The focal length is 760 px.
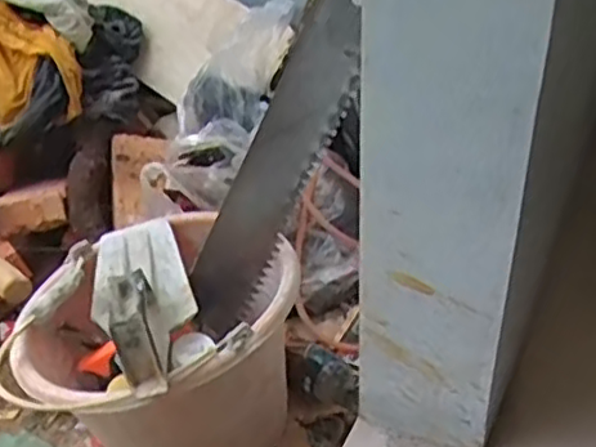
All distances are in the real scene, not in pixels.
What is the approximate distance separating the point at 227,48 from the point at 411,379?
526mm

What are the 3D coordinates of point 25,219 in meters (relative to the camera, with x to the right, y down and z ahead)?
(-0.361, -0.005, 1.012)

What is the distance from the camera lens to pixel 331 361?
82.2 cm

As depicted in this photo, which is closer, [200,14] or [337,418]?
[337,418]

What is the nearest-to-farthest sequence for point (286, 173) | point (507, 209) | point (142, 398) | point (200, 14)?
point (507, 209) < point (142, 398) < point (286, 173) < point (200, 14)

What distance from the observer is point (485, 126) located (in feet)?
1.661

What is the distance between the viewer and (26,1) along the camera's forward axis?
3.515 feet

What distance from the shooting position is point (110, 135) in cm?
110.4

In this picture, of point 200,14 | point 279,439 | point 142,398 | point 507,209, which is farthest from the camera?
point 200,14

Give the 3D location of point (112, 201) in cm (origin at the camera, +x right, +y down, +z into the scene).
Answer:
(-25.8, -3.0, 106.9)

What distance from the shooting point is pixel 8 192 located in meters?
1.086

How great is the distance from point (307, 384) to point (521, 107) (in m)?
0.433

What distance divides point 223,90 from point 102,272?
1.155 feet

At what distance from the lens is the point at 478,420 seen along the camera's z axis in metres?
0.646

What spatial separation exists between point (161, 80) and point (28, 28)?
20.5 cm

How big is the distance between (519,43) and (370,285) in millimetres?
238

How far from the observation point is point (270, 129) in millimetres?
714

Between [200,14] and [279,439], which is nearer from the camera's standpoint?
[279,439]

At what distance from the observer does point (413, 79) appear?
51.0cm

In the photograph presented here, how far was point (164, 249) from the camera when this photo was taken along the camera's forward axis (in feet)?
2.559

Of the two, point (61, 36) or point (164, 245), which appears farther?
point (61, 36)

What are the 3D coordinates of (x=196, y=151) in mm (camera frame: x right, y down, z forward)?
(-129, -91, 976)

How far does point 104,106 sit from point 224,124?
0.684 feet
